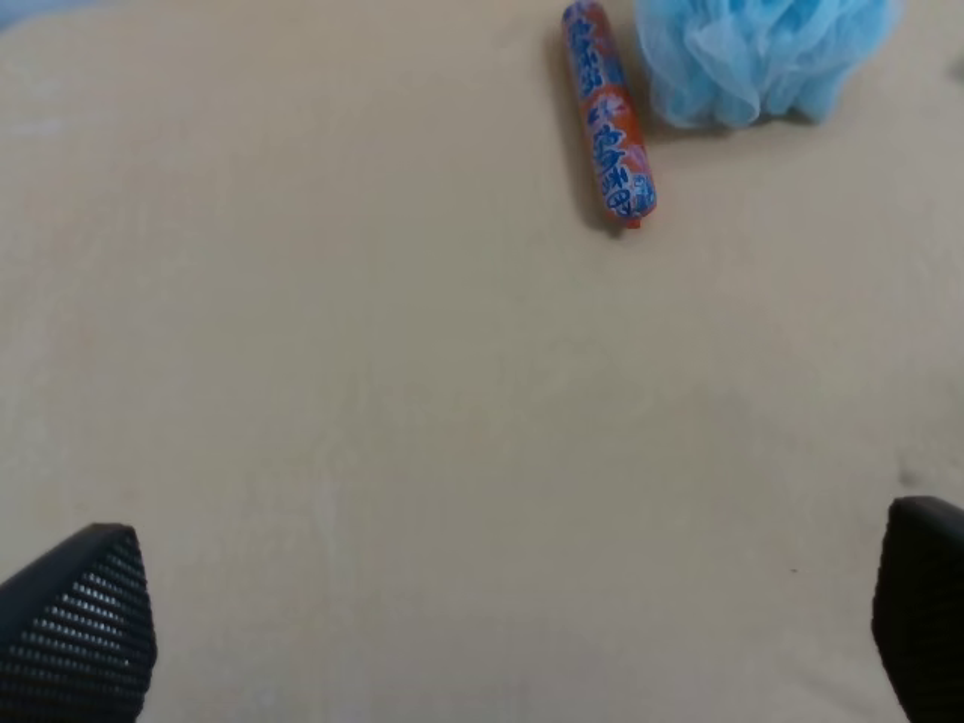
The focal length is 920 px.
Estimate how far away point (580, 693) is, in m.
0.350
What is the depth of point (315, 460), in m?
0.416
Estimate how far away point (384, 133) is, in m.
0.527
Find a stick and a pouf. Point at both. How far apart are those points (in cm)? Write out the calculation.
Stick: at (610, 113), depth ≈ 47.8 cm
Pouf: at (756, 56), depth ≈ 45.2 cm
Offset in the image plane ≈ 7.0 cm
Depth offset = 47.8 − 45.2 = 2.6 cm
Straight-line distance = √(offset in the image plane² + depth offset²) = √(7.0² + 2.6²) = 7.5 cm
